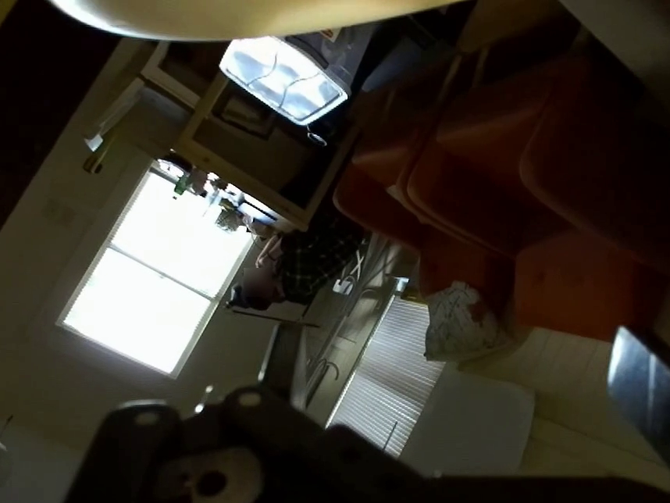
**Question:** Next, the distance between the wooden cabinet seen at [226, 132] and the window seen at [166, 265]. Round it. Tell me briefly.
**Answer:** Just about 99 centimetres.

